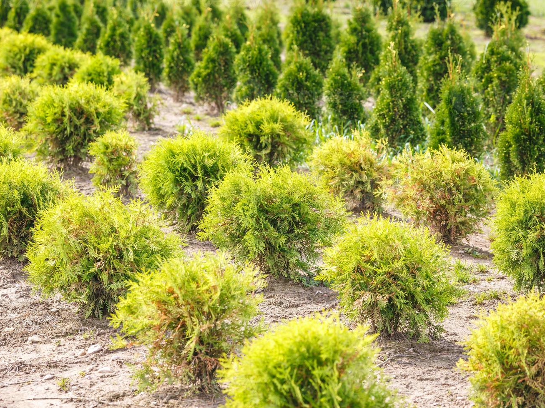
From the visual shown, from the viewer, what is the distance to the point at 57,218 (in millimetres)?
4814

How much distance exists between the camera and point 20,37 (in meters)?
12.0

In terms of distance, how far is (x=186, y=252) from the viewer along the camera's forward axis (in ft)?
19.6

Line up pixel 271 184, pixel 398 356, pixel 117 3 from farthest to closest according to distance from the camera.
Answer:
1. pixel 117 3
2. pixel 271 184
3. pixel 398 356

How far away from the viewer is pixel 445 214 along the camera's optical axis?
5920mm

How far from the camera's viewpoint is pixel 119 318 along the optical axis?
12.5ft

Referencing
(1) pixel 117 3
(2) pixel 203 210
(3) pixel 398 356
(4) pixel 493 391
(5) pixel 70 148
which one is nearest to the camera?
(4) pixel 493 391

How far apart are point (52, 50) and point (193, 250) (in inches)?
255

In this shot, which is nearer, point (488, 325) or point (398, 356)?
point (488, 325)

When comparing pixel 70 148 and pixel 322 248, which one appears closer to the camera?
pixel 322 248

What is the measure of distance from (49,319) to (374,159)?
11.4 feet

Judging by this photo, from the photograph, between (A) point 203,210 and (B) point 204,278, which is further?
(A) point 203,210

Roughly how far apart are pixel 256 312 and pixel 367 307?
0.85m

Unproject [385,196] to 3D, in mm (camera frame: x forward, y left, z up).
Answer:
(6098, -1061, 68)

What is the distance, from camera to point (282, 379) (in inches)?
117

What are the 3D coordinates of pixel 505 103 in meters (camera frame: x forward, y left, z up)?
(8.92, -3.20, 1.39)

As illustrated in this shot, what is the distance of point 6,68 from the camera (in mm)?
12072

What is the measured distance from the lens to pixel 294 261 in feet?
17.2

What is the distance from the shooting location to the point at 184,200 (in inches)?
242

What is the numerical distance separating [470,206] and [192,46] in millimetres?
7166

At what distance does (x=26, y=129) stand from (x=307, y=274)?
428 centimetres

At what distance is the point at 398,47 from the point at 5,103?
19.4 feet

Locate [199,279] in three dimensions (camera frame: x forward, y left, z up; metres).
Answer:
(3.74, 0.42, -0.43)
